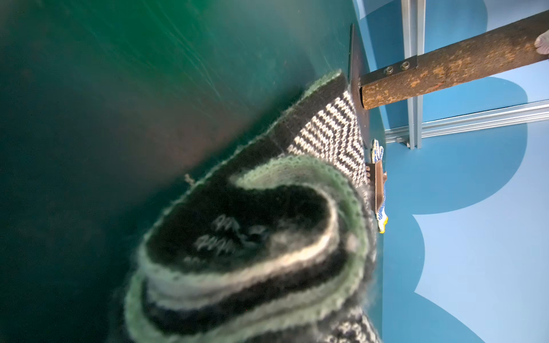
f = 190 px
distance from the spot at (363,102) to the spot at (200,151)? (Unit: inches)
12.6 inches
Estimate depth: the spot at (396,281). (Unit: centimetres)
54.9 centimetres
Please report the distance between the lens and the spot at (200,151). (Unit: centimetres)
8.4 centimetres
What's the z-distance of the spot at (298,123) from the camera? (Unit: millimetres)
127 millimetres
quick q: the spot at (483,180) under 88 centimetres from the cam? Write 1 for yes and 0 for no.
1
